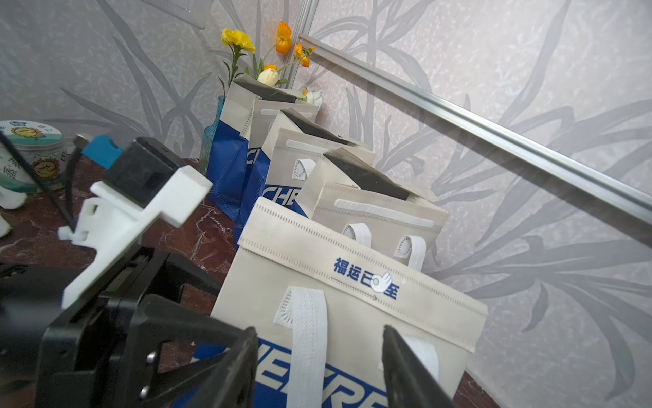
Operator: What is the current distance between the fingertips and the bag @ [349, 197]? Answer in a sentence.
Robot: The distance from the fingertips to the bag @ [349, 197] is 17.1 centimeters.
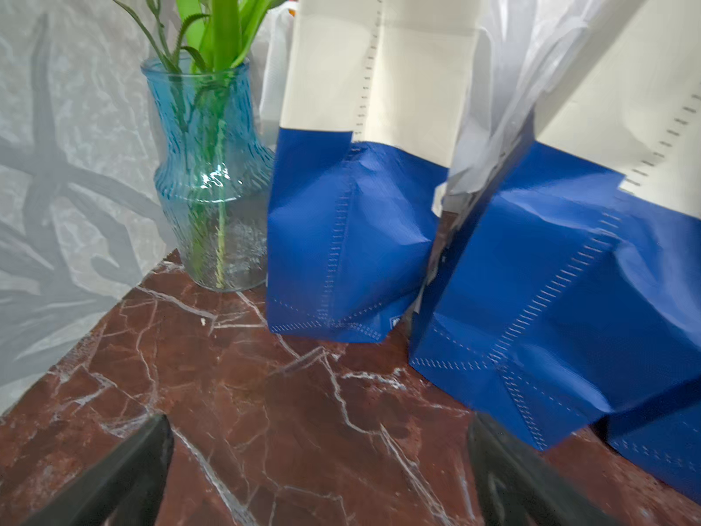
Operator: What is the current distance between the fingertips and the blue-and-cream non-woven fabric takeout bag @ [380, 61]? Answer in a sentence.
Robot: The distance from the fingertips to the blue-and-cream non-woven fabric takeout bag @ [380, 61] is 15.5 centimeters.
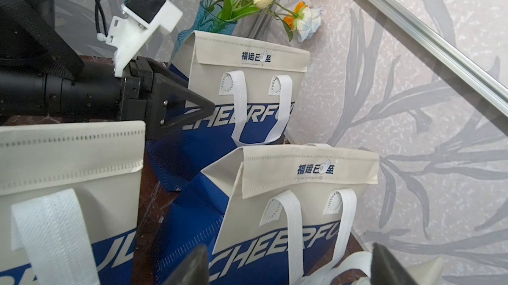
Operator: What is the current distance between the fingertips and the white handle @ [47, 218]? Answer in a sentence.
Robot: The distance from the fingertips to the white handle @ [47, 218] is 13.8 centimeters.
